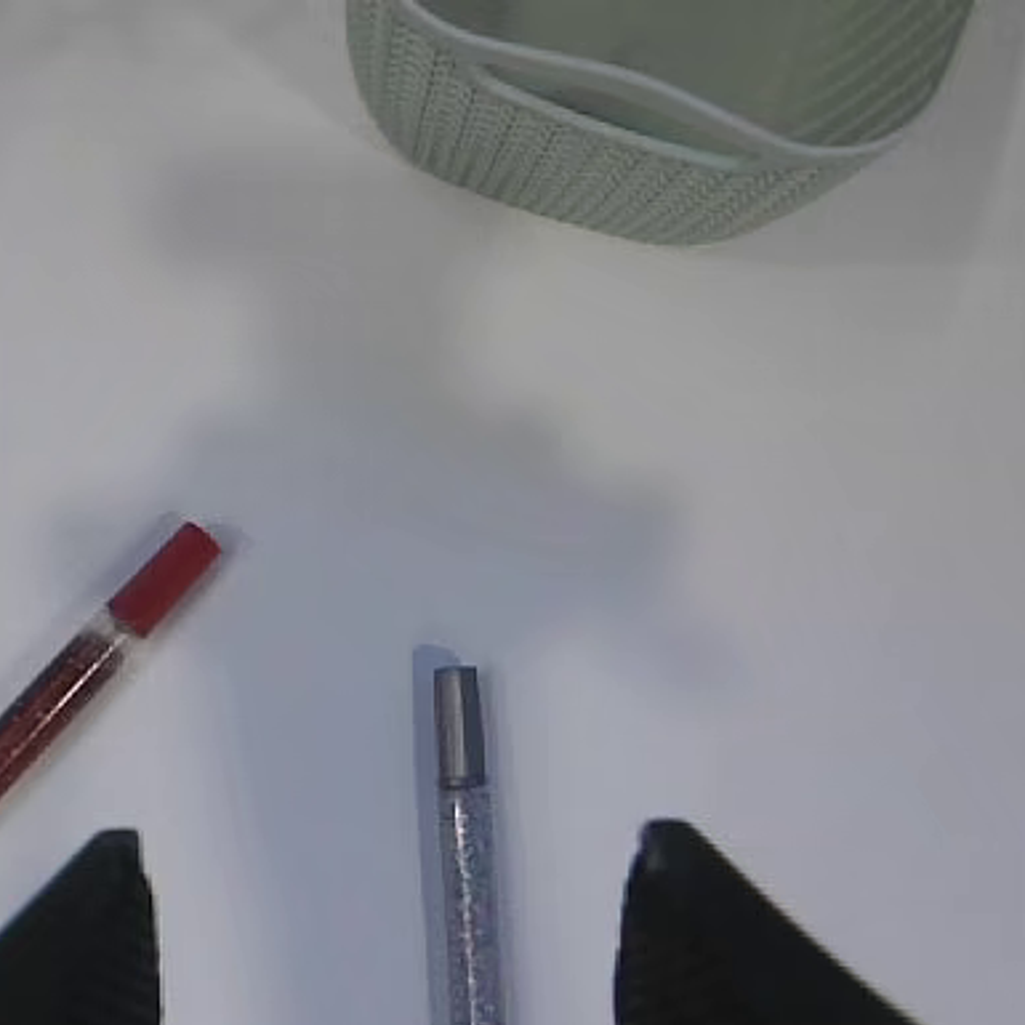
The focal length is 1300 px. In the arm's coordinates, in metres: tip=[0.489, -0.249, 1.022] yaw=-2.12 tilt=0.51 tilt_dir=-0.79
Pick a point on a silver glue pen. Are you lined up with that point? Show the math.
Silver glue pen: pixel (464, 914)
Spot straight below the gripper: (251, 740)
Offset right in the image ≈ 0.055 m
Offset up in the image ≈ -0.046 m
Image right, in the arm's axes = (cos(yaw), sin(yaw)) = (cos(-2.12), sin(-2.12)) = (-0.522, -0.853)
Image up, in the arm's axes = (-sin(yaw), cos(yaw)) = (0.853, -0.522)
Move = offset right · image right + offset up · image up = 0.055 · (-0.522, -0.853) + (-0.046) · (0.853, -0.522) = (-0.068, -0.023) m
Target = tip + move = (0.489, -0.249) + (-0.068, -0.023) = (0.421, -0.272) m
Length of the move = √((-0.068)² + (-0.023)²) = 0.072 m
Lined up (within 0.02 m)? 0.072 ≥ 0.02, so no
